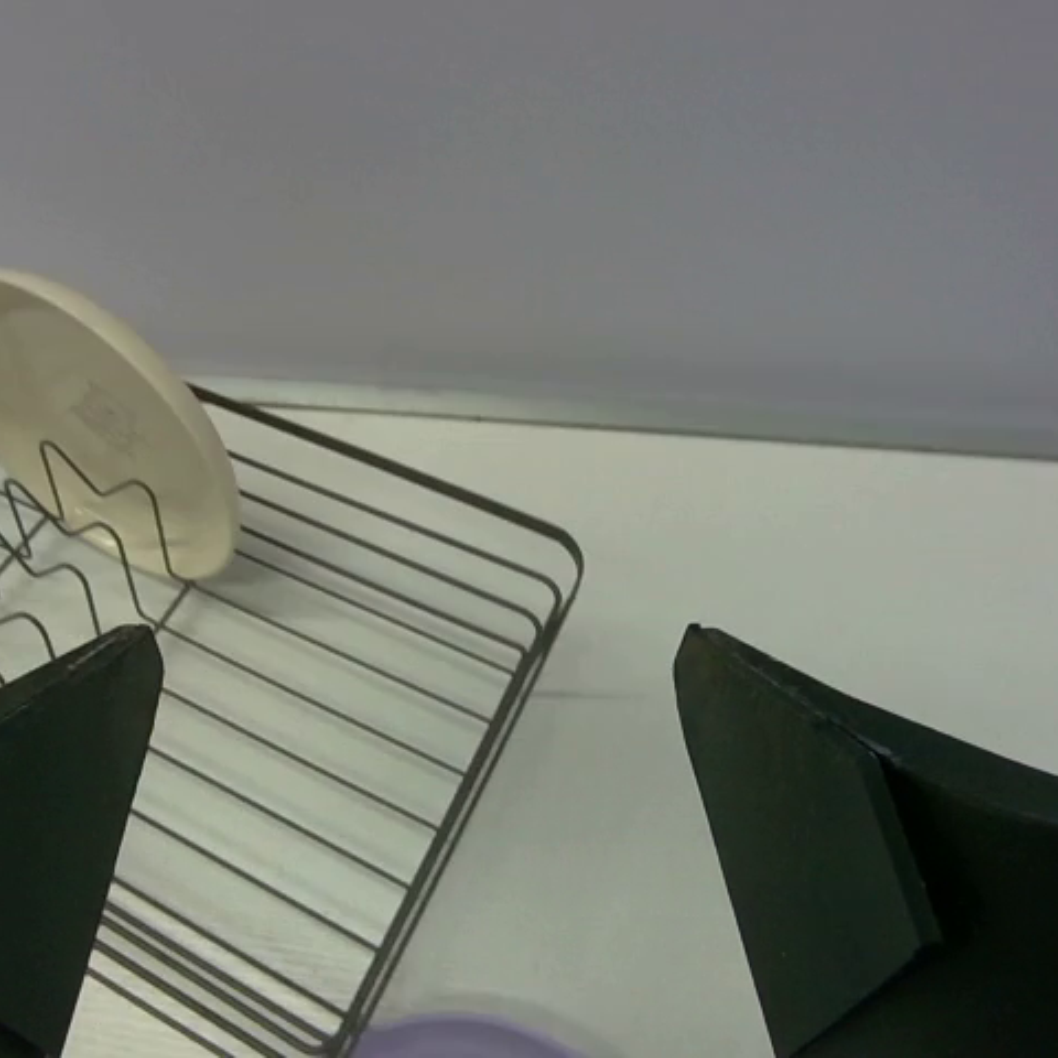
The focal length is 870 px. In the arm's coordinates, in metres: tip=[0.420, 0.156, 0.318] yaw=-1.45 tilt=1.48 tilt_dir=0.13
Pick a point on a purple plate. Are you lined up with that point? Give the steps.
Purple plate: at (450, 1026)
Going straight down, the gripper lands at: (450, 961)
Gap right in the image ≈ 0.001 m
Gap up in the image ≈ -0.028 m
Image right, in the arm's axes = (cos(yaw), sin(yaw)) = (cos(-1.45), sin(-1.45)) = (0.121, -0.993)
Image up, in the arm's axes = (-sin(yaw), cos(yaw)) = (0.993, 0.121)
Move = gap right × image right + gap up × image up = 0.001 × (0.121, -0.993) + (-0.028) × (0.993, 0.121) = (-0.028, -0.004) m
Goal = tip + move = (0.420, 0.156) + (-0.028, -0.004) = (0.392, 0.152) m
Length of the move = √((-0.028)² + (-0.004)²) = 0.028 m
Lined up (within 0.02 m)? 0.028 ≥ 0.02, so no
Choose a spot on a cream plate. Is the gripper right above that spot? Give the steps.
Cream plate: at (49, 375)
Going straight down, the gripper lands at: (450, 961)
Gap right in the image ≈ -0.201 m
Gap up in the image ≈ 0.254 m
Image right, in the arm's axes = (cos(yaw), sin(yaw)) = (cos(-1.45), sin(-1.45)) = (0.121, -0.993)
Image up, in the arm's axes = (-sin(yaw), cos(yaw)) = (0.993, 0.121)
Move = gap right × image right + gap up × image up = -0.201 × (0.121, -0.993) + 0.254 × (0.993, 0.121) = (0.228, 0.230) m
Goal = tip + move = (0.420, 0.156) + (0.228, 0.230) = (0.648, 0.386) m
Length of the move = √(0.228² + 0.230²) = 0.324 m
Lined up (within 0.02 m)? 0.324 ≥ 0.02, so no
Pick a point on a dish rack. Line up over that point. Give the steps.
Dish rack: at (353, 671)
Going straight down, the gripper lands at: (450, 961)
Gap right in the image ≈ -0.050 m
Gap up in the image ≈ 0.144 m
Image right, in the arm's axes = (cos(yaw), sin(yaw)) = (cos(-1.45), sin(-1.45)) = (0.121, -0.993)
Image up, in the arm's axes = (-sin(yaw), cos(yaw)) = (0.993, 0.121)
Move = gap right × image right + gap up × image up = -0.050 × (0.121, -0.993) + 0.144 × (0.993, 0.121) = (0.137, 0.067) m
Goal = tip + move = (0.420, 0.156) + (0.137, 0.067) = (0.557, 0.223) m
Length of the move = √(0.137² + 0.067²) = 0.153 m
Lined up already (within 0.02 m)? 0.153 ≥ 0.02, so no
